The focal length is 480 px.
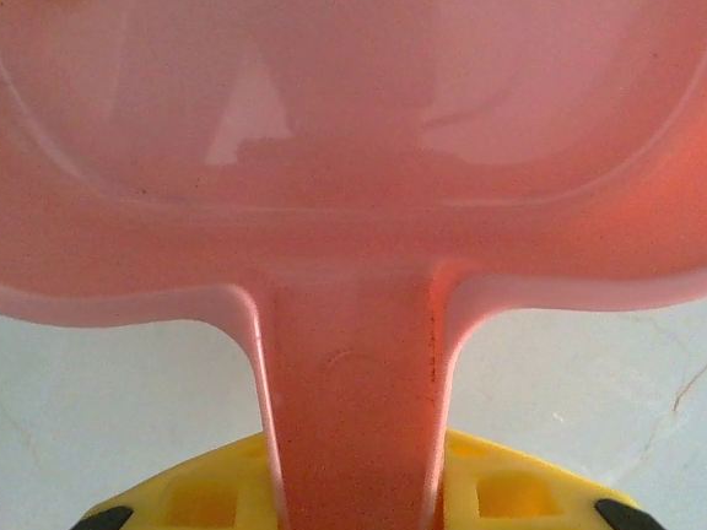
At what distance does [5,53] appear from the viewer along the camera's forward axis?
0.272 ft

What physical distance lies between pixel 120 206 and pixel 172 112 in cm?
2.0

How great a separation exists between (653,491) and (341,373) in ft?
0.49

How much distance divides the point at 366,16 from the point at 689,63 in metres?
0.05

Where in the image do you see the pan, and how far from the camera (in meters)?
(355, 163), 0.089 meters

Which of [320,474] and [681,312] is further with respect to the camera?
[681,312]

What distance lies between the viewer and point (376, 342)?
0.06 metres

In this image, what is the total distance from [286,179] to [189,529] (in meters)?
0.06

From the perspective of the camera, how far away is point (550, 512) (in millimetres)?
71

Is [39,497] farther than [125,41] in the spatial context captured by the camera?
Yes

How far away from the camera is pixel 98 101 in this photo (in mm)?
88

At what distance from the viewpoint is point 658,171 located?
77mm

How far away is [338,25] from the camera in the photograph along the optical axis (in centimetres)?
8.5

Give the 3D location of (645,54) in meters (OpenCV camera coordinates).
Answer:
(0.050, -0.036, 0.082)

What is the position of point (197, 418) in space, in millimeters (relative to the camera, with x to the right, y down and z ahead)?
(-40, 40, 123)

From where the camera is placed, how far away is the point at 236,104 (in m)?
0.09

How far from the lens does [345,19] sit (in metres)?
0.09

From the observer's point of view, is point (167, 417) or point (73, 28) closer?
point (73, 28)
